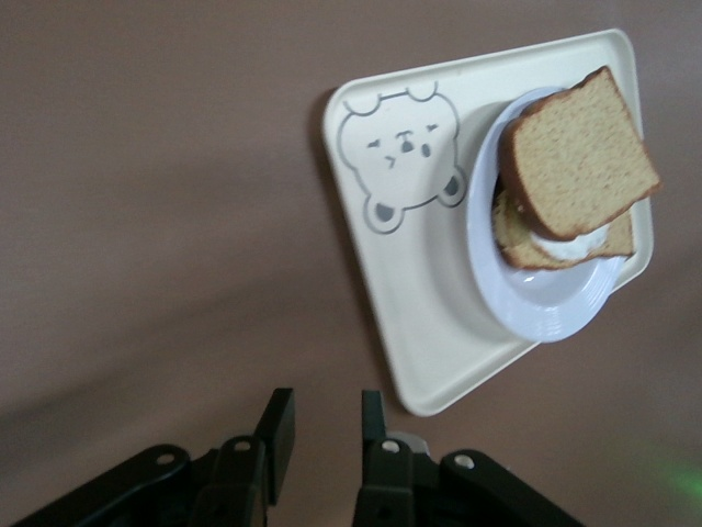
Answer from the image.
Out of pixel column 80, row 215 and pixel column 333, row 68, closest to the camera is pixel column 80, row 215.
Measured from the camera, pixel column 664, row 506 is 23.0in away.
The scene depth at pixel column 63, row 310 is 9.1in.
From the lens, pixel column 341, row 282 is about 12.3in away.
The camera's distance to pixel column 625, row 351 comes out to 19.8in.
